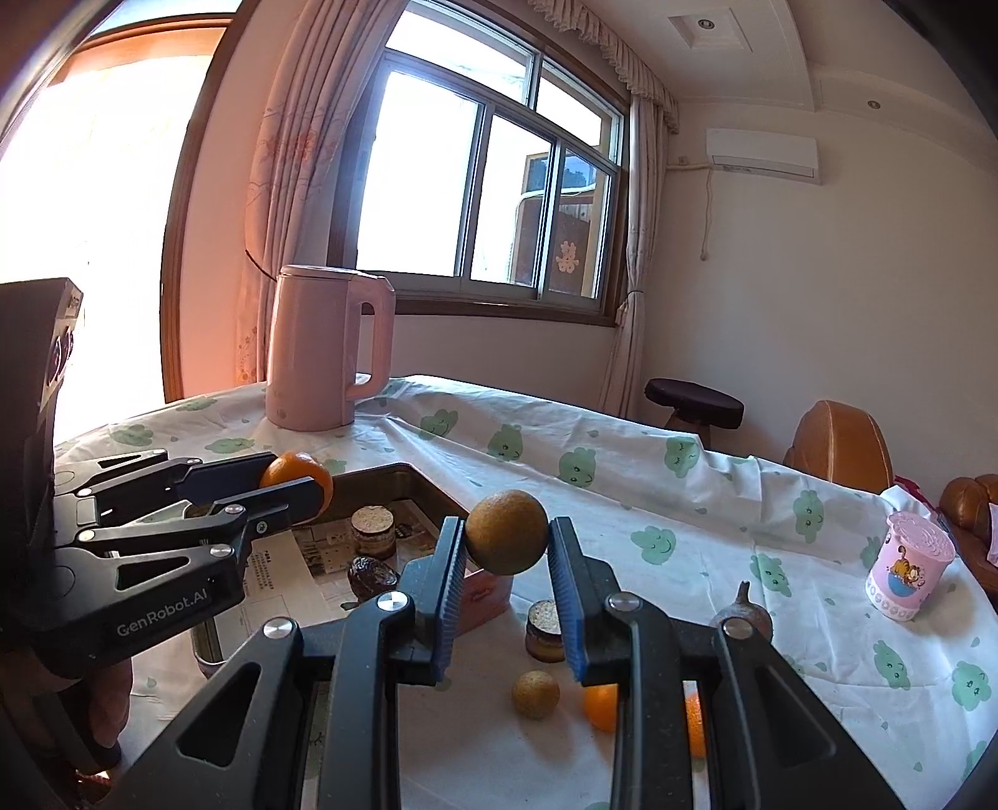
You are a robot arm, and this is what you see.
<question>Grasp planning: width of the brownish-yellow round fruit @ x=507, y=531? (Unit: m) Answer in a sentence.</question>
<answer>The true width of the brownish-yellow round fruit @ x=507, y=531 is 0.026 m.</answer>
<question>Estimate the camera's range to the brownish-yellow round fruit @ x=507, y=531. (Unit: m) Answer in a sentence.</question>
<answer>Measured from the camera, the brownish-yellow round fruit @ x=507, y=531 is 0.108 m away.</answer>
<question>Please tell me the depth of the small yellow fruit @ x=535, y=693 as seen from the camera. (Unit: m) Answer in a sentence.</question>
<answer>The z-distance from the camera to the small yellow fruit @ x=535, y=693 is 0.159 m.</answer>
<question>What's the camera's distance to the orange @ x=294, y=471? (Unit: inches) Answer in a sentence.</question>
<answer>Measured from the camera, the orange @ x=294, y=471 is 6.2 in away.</answer>
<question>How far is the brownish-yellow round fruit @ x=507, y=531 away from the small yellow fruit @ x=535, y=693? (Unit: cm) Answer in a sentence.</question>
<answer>The direct distance between the brownish-yellow round fruit @ x=507, y=531 and the small yellow fruit @ x=535, y=693 works out to 11.7 cm.</answer>
